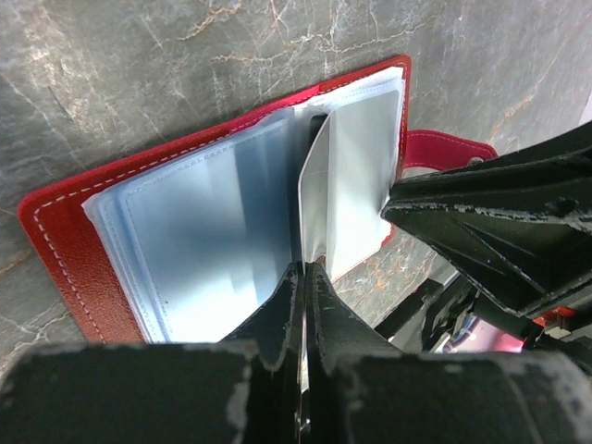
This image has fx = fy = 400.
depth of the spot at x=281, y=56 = 13.1 cm
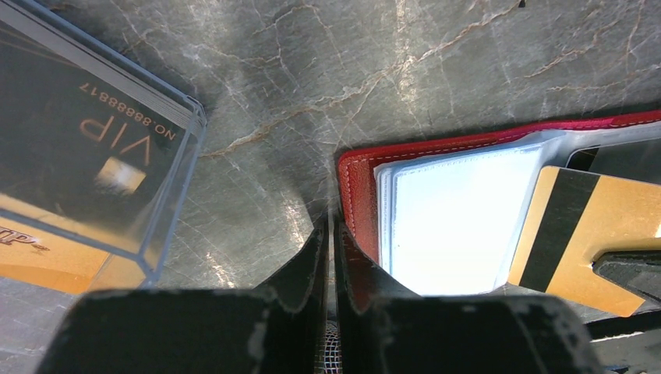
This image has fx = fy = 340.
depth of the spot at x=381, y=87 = 11.0 cm
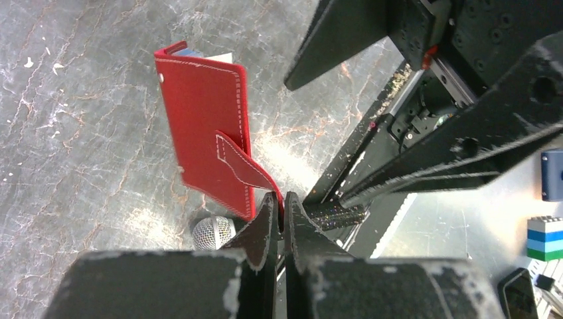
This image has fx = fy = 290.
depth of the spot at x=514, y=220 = 57.2 cm
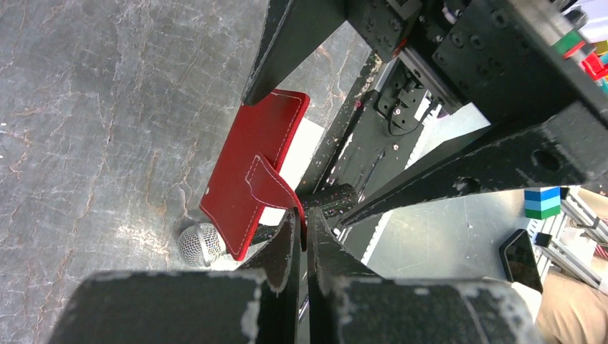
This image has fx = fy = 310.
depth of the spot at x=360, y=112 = 46.3 cm
